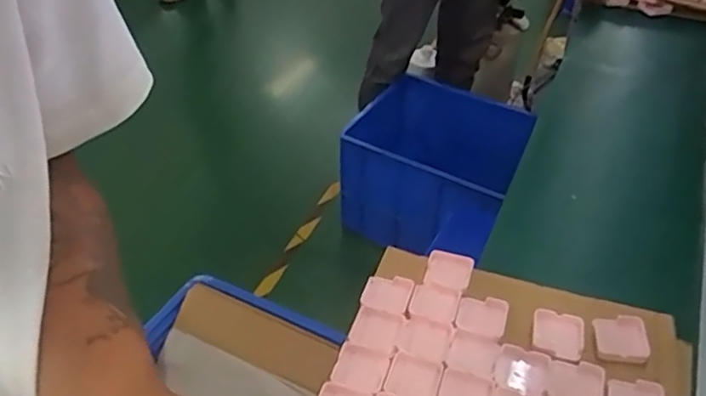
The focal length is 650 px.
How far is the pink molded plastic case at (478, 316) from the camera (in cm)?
83.9
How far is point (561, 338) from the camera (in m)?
0.813
